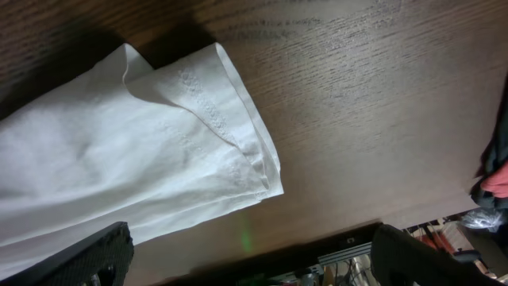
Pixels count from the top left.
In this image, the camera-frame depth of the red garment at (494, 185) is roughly 27.9 centimetres.
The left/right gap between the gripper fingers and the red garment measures 26.5 centimetres to the right.
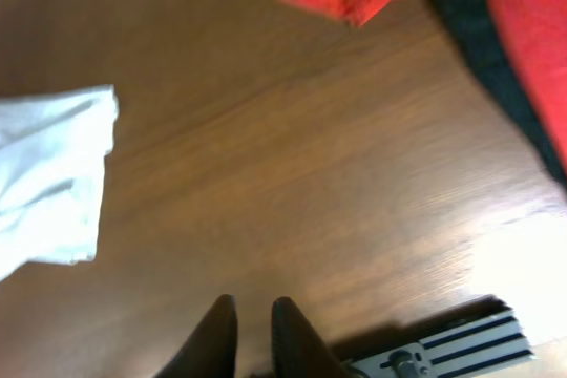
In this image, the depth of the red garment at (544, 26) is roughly 33.3 centimetres.
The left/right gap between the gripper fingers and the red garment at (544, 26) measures 28.5 centimetres to the right.
